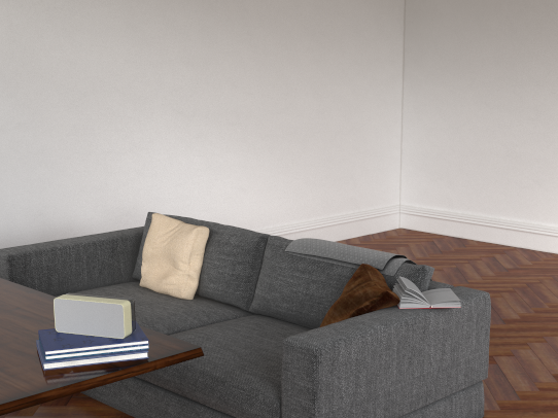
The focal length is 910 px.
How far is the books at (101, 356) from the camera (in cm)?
316.7
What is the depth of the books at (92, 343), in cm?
317.2
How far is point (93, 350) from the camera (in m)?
3.167
